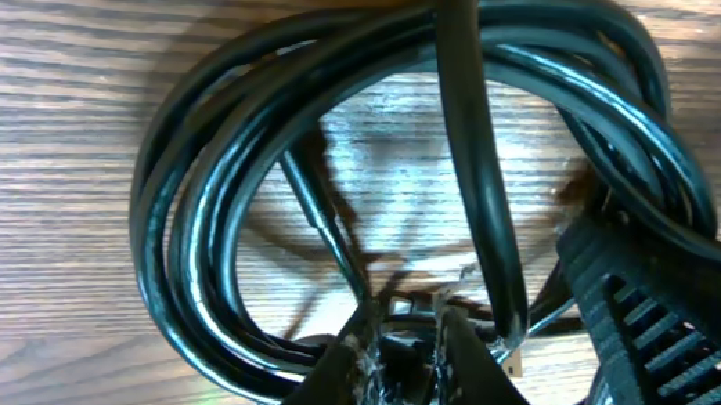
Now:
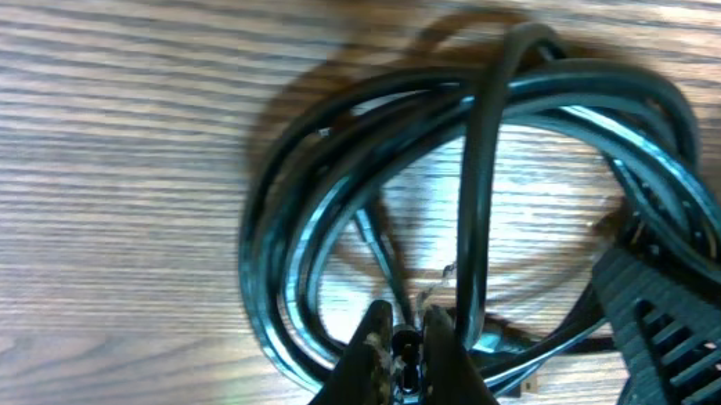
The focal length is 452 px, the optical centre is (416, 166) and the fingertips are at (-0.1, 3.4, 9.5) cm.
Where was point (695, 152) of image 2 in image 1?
[663, 100]
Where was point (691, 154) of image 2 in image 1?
[658, 101]
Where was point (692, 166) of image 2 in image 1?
[661, 116]
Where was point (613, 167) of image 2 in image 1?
[569, 122]
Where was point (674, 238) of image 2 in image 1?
[643, 202]
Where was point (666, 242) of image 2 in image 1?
[632, 207]
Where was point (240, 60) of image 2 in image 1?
[98, 1]
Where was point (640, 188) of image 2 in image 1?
[600, 145]
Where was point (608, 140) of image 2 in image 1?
[557, 88]
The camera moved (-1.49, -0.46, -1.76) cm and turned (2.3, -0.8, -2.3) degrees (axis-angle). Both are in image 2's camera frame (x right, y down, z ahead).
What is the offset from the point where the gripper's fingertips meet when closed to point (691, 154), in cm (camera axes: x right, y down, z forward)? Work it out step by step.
Match in image 1: (658, 101)
Lens distortion: small
Without the rotation = (658, 101) rotated by (-2.3, 0.8, 2.3) degrees = (667, 129)
Shift in y = 129 - 154 = -25 px
Pixels from centre = 129 - 166 = -37 px
Depth = (focal length * move down - pixels from centre * move ahead) / shift = (452 * (-0.46) - (-37) * (-1.76)) / (-25) = (-207.92 - 65.12) / (-25) = -273.04 / (-25) = 10.9 cm
Right of the camera = (x - centre x) * depth / focal length = (691 - 416) * 10.9 / 452 = 6.6 cm
Down from the camera = (y - centre y) * depth / focal length = (154 - 166) * 10.9 / 452 = -0.3 cm
Offset = (right, down, depth) - fingertips = (6.6, -0.3, 10.9) - (-0.1, 3.4, 9.5) = (6.7, -3.7, 1.4) cm
Would closing now pinch that exact spot? no
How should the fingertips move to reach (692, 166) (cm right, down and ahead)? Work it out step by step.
Match in image 1: (661, 116)
Lens distortion: small
Without the rotation = (661, 116) rotated by (-2.3, 0.8, 2.3) degrees = (670, 144)
Shift in x = 670 - 692 = -22 px
Pixels from centre = 670 - 416 = 254 px
Depth = (focal length * move right - pixels from centre * move ahead) / shift = (452 * (-1.49) - 254 * (-1.76)) / (-22) = (-673.48 - (-447.04)) / (-22) = -226.44 / (-22) = 10.3 cm
Right of the camera = (x - centre x) * depth / focal length = (692 - 416) * 10.3 / 452 = 6.3 cm
Down from the camera = (y - centre y) * depth / focal length = (166 - 166) * 10.3 / 452 = 0.0 cm
Offset = (right, down, depth) - fingertips = (6.3, 0.0, 10.3) - (-0.1, 3.4, 9.5) = (6.4, -3.4, 0.8) cm
Would closing now pinch that exact spot? no
